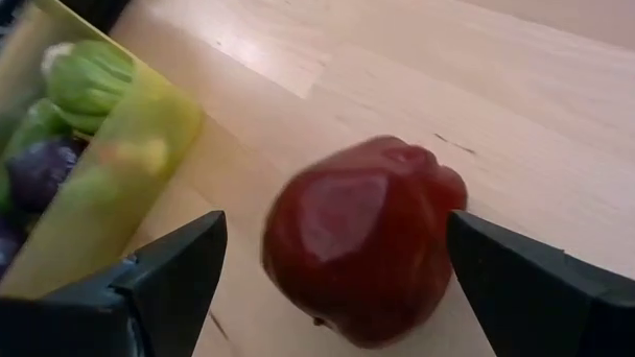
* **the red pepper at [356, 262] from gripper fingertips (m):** 0.012
